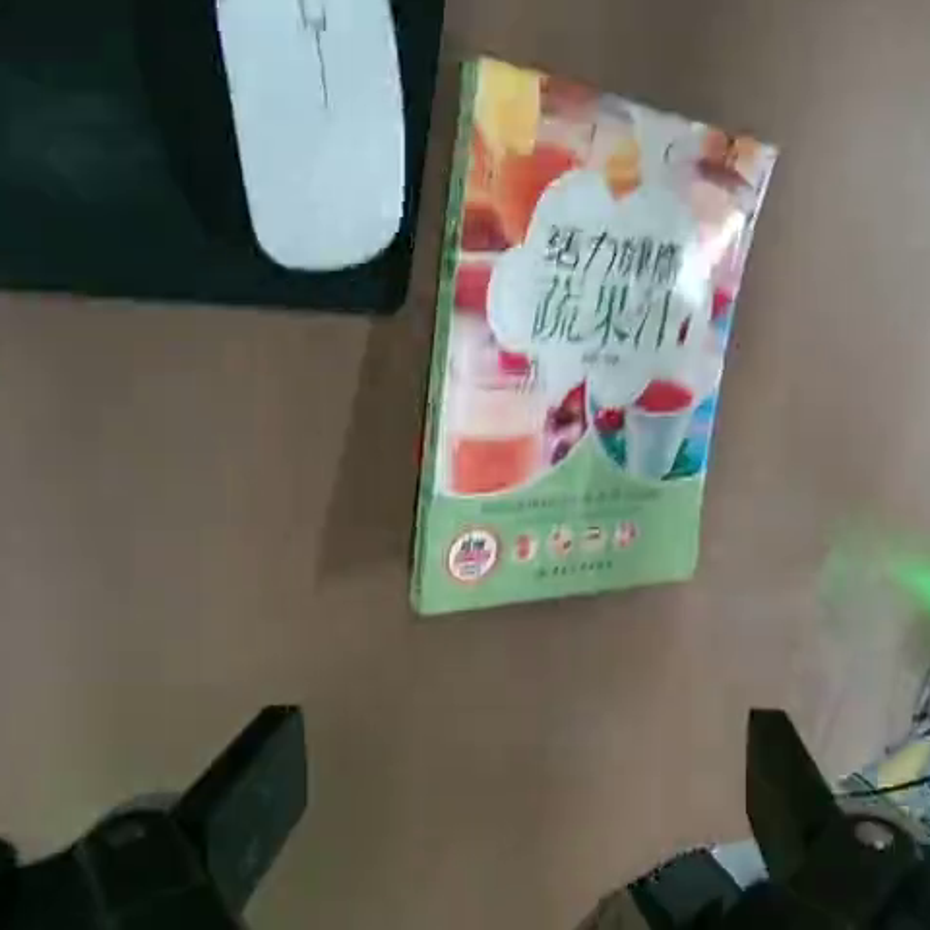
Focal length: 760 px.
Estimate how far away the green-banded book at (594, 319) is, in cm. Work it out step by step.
Physical size ~ 24.3 cm
Edge pixels: (561, 596), (621, 98)
Size in the image = sqrt((621 - 561)**2 + (596 - 98)**2) = 502 px
Depth = focal length * physical size / size in the image = 760 * 24.3 / 502 = 36.8 cm
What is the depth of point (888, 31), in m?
0.42
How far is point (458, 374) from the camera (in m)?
0.33
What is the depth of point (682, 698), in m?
0.58
